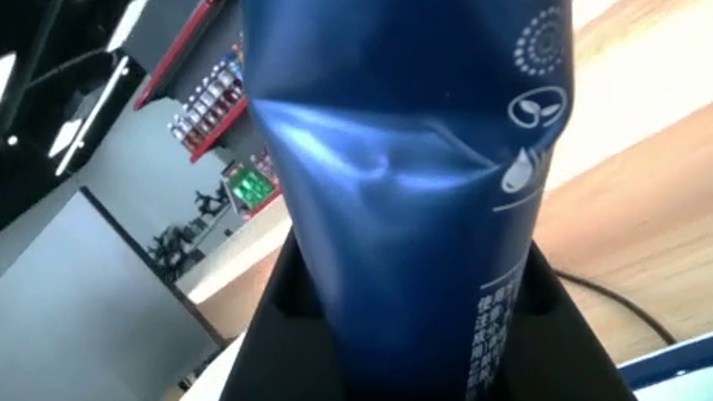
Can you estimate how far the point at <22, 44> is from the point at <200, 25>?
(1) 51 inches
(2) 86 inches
(2)

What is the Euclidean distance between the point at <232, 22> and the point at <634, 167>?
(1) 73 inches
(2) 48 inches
(1)

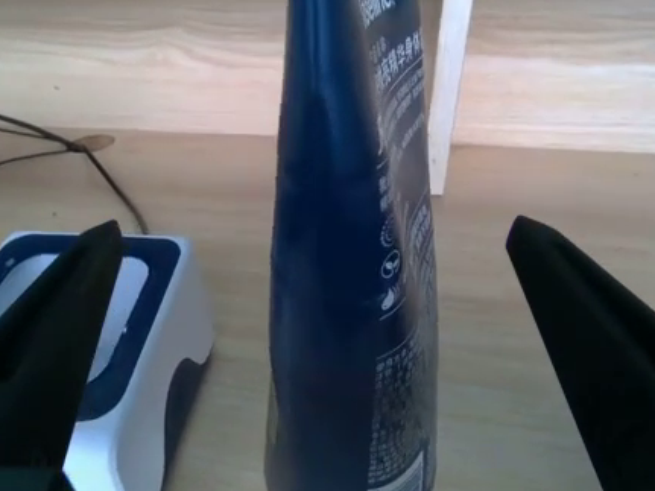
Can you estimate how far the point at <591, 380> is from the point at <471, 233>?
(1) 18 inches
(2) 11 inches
(2)

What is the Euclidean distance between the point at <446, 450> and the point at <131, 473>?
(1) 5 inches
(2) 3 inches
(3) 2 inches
(1)

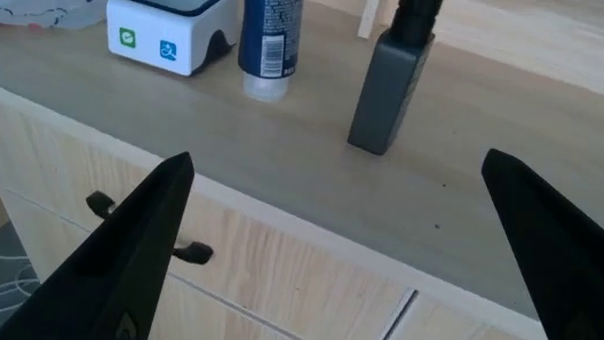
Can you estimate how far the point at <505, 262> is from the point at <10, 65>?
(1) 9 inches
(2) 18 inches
(2)

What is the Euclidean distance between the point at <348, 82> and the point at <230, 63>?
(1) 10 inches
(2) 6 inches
(2)

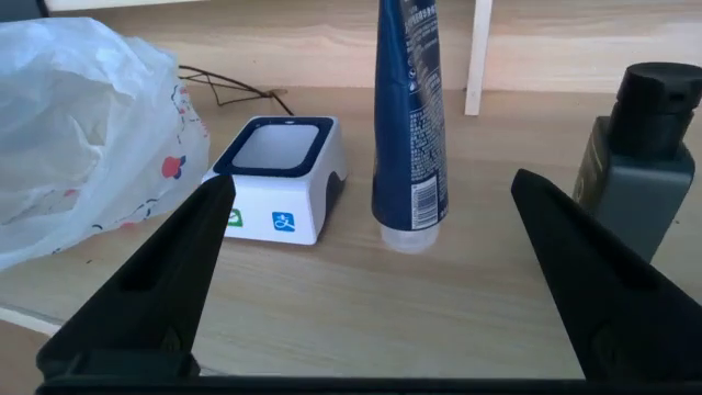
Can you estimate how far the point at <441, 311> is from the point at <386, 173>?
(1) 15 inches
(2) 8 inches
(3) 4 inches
(3)

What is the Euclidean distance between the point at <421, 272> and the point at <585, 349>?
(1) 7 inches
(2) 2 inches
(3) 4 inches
(1)

